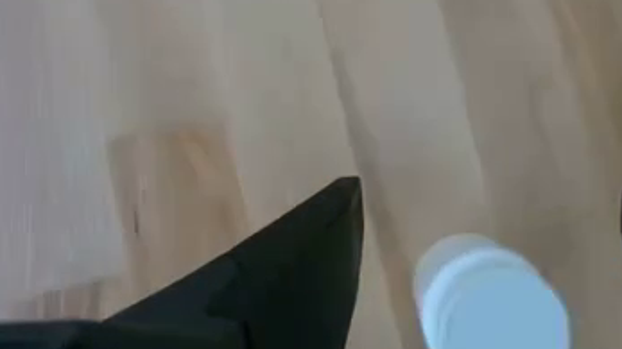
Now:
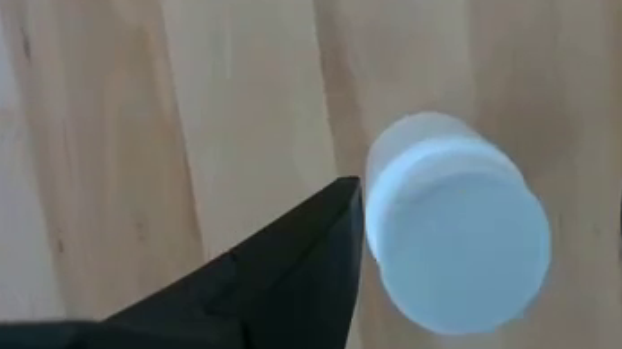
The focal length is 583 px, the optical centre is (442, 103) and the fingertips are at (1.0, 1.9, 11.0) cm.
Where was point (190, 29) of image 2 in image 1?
[261, 193]
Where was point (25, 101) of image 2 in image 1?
[135, 270]
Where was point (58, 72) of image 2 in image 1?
[160, 243]
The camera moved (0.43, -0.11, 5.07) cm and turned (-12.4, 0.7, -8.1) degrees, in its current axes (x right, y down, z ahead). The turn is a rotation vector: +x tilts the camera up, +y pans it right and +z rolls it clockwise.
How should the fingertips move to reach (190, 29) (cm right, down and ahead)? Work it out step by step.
Match in image 1: (261, 193)
Lens distortion: small
Corrected for the turn = (261, 193) rotated by (12.4, -0.7, 8.1) degrees = (252, 40)
Shift in x = 252 - 190 = 62 px
Pixels from centre = 252 - 442 = -190 px
Depth = (focal length * move right - pixels from centre * move ahead) / shift = (583 * 0.43 - (-190) * 5.07) / 62 = (250.69 - (-963.3)) / 62 = 1213.99 / 62 = 19.6 cm
Right of the camera = (x - centre x) * depth / focal length = (190 - 442) * 19.6 / 583 = -8.5 cm
Down from the camera = (y - centre y) * depth / focal length = (29 - 103) * 19.6 / 583 = -2.5 cm
Offset = (right, down, depth) - fingertips = (-8.5, -2.5, 19.6) - (1.0, 1.9, 11.0) = (-9.5, -4.4, 8.6) cm
Between the fingers? no
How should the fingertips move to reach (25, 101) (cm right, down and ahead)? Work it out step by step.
Match in image 1: (135, 270)
Lens distortion: small
Corrected for the turn = (135, 270) rotated by (12.4, -0.7, 8.1) degrees = (124, 97)
Shift in x = 124 - 25 = 99 px
Pixels from centre = 124 - 442 = -318 px
Depth = (focal length * move right - pixels from centre * move ahead) / shift = (583 * 0.43 - (-318) * 5.07) / 99 = (250.69 - (-1612.26)) / 99 = 1862.95 / 99 = 18.8 cm
Right of the camera ~ -13.6 cm
Down from the camera ~ -0.1 cm
Offset = (right, down, depth) - fingertips = (-13.6, -0.1, 18.8) - (1.0, 1.9, 11.0) = (-14.6, -2.0, 7.8) cm
Between the fingers? no
